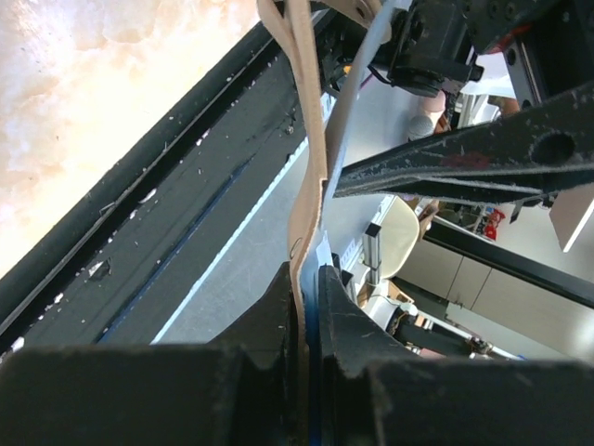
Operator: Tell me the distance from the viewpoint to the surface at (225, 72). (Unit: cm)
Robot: 32 centimeters.
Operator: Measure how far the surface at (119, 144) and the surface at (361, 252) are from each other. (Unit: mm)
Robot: 672 millimeters.
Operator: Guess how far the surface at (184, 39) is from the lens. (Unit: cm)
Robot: 27 centimeters.
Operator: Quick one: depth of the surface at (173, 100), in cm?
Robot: 29 centimeters.
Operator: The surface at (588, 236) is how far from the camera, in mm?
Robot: 4275 millimeters.
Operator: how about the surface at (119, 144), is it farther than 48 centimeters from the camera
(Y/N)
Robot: N.
